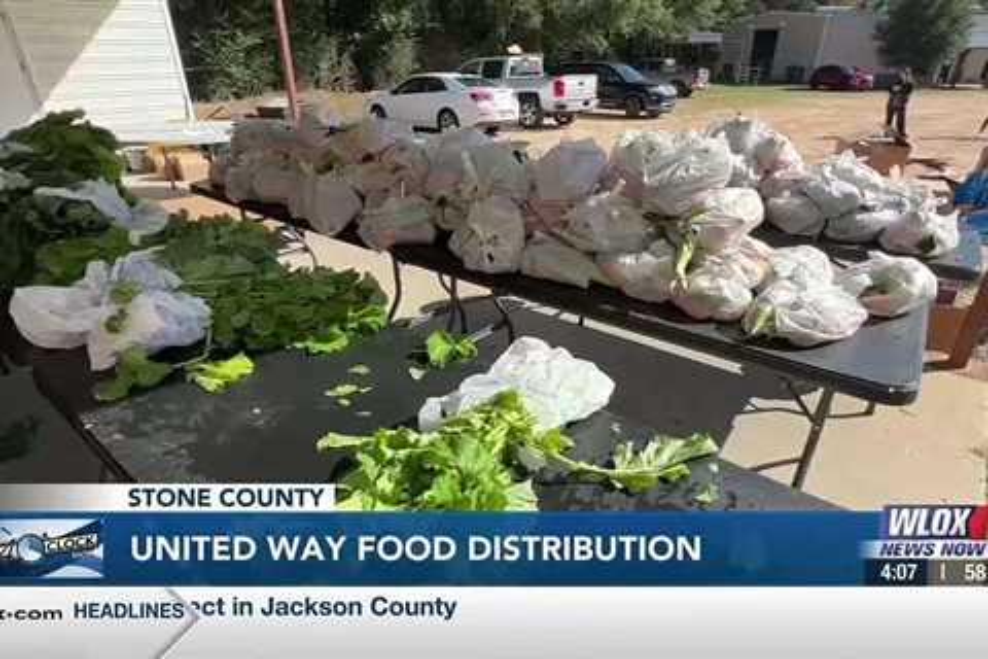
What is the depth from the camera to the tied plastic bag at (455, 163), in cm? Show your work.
Edge pixels: (464, 128), (464, 198)
Physical span across the view ≈ 25.0 cm
Span in the image = 198 − 128 = 70 px
Focal length ≈ 730 px
Depth = focal length × physical span ÷ span in the image = 730 × 25.0 ÷ 70 = 260.7 cm
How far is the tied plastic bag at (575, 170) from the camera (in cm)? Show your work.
Edge pixels: (532, 170), (606, 169)
Physical span across the view ≈ 23.3 cm
Span in the image = √((606 − 532)² + (170 − 169)²) = 74 px
Depth = focal length × physical span ÷ span in the image = 730 × 23.3 ÷ 74 = 229.9 cm
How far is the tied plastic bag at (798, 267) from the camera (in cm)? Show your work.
Edge pixels: (769, 266), (836, 268)
Physical span across the view ≈ 18.9 cm
Span in the image = √((836 − 769)² + (268 − 266)²) = 67 px
Depth = focal length × physical span ÷ span in the image = 730 × 18.9 ÷ 67 = 205.9 cm
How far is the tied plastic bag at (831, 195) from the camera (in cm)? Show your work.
Edge pixels: (801, 191), (860, 191)
Physical span across the view ≈ 22.4 cm
Span in the image = 860 − 801 = 59 px
Depth = focal length × physical span ÷ span in the image = 730 × 22.4 ÷ 59 = 277.2 cm
